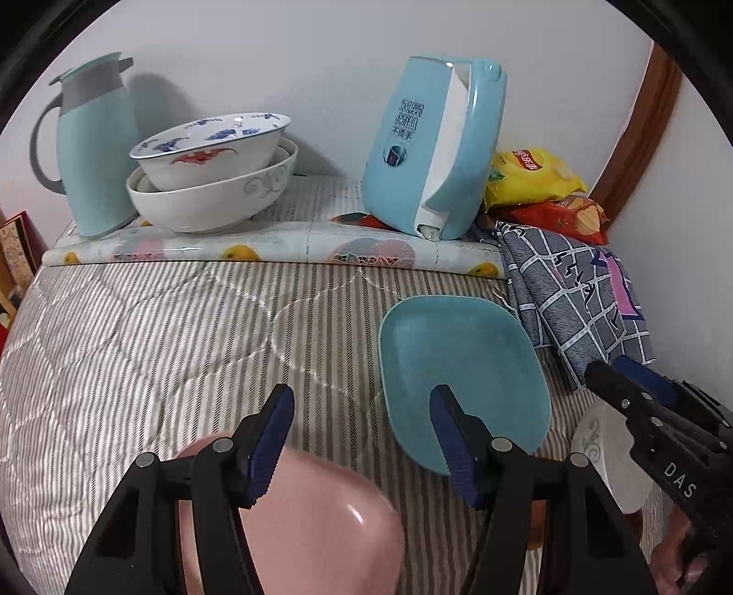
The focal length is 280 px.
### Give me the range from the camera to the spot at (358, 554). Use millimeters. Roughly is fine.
The depth is 125 mm.

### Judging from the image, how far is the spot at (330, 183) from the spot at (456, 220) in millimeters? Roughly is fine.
~189 mm

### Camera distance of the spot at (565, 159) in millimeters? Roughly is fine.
I'd estimate 356 mm.

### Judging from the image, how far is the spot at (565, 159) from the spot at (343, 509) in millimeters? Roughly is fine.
Somewhere around 603 mm.

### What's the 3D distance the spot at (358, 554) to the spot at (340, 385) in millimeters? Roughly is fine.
It comes to 122 mm.

